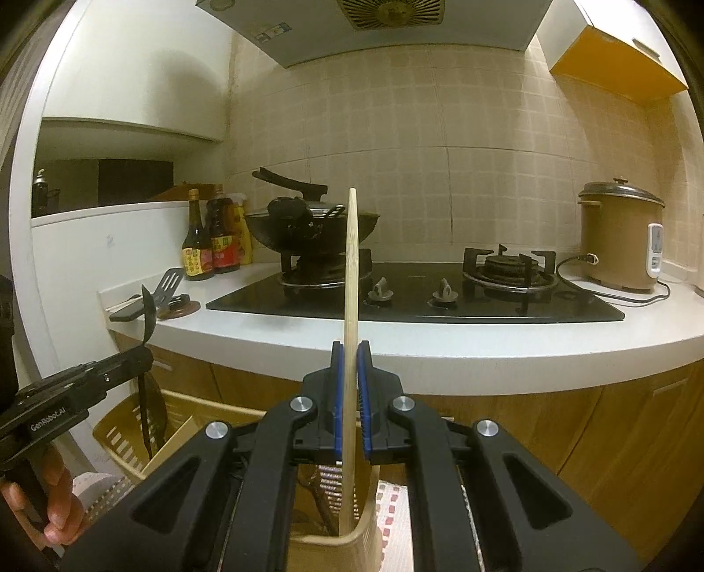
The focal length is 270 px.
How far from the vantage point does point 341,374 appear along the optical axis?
94 mm

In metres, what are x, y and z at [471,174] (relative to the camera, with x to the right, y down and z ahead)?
(0.365, -0.341, 0.713)

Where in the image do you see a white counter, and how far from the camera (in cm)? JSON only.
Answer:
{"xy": [440, 348], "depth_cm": 27.4}

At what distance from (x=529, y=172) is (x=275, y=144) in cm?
85.9

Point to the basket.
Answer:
(128, 436)

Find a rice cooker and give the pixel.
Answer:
(616, 242)

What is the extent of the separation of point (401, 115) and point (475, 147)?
0.25m

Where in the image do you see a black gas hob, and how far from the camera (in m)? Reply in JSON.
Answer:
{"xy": [414, 299], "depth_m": 0.421}

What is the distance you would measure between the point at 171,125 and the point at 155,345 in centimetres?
69.6

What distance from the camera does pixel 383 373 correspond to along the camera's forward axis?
9.7cm

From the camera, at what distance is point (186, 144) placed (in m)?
0.79

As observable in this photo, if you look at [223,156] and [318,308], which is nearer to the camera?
[318,308]

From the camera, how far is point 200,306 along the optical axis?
0.46 metres

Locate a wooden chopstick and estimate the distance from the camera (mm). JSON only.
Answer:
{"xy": [351, 264], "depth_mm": 137}

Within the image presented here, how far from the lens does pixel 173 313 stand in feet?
1.34

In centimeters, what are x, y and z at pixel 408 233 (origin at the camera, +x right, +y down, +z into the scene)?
(18.1, -16.4, 81.4)

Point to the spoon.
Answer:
[148,317]

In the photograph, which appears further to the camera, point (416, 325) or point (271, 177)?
point (271, 177)

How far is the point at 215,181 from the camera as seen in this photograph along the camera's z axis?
924 mm

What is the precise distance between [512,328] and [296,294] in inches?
14.55

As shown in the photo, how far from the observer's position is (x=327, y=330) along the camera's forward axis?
34.2 cm

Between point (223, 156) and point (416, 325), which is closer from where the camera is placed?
point (416, 325)

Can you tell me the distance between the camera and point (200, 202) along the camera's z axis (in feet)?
2.41
